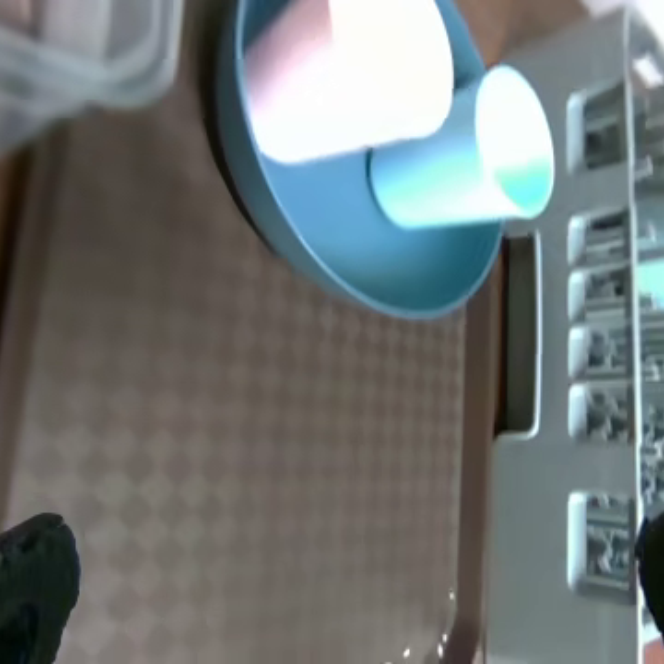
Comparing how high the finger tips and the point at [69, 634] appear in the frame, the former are higher.
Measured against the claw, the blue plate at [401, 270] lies right.
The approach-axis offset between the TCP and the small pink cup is 17.6 centimeters.
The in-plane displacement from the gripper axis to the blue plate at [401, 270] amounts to 2.7 centimeters to the right and 4.7 centimeters down.
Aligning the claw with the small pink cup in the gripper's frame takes 0.2 centimeters to the left and 6.4 centimeters up.
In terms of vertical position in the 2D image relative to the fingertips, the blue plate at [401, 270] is further up.
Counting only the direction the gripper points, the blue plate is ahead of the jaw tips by 25.6 centimeters.
